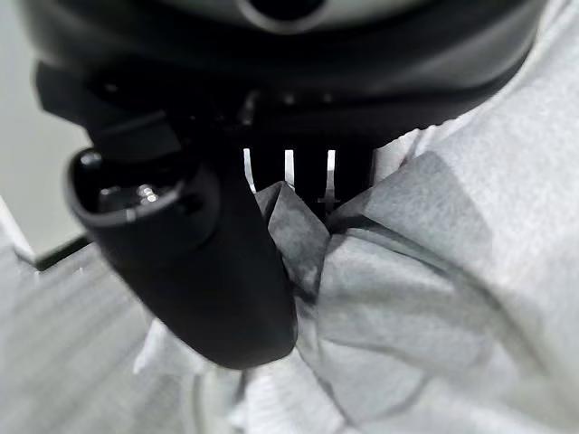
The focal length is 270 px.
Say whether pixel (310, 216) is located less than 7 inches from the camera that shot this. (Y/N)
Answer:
Y.
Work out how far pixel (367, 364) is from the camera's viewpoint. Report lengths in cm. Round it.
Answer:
7 centimeters.
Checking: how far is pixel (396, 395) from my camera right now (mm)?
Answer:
66 millimeters.
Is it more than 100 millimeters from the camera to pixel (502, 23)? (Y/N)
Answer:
N.
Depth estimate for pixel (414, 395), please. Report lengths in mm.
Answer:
65 millimeters.
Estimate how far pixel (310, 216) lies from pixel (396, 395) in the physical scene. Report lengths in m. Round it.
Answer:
0.05 meters.
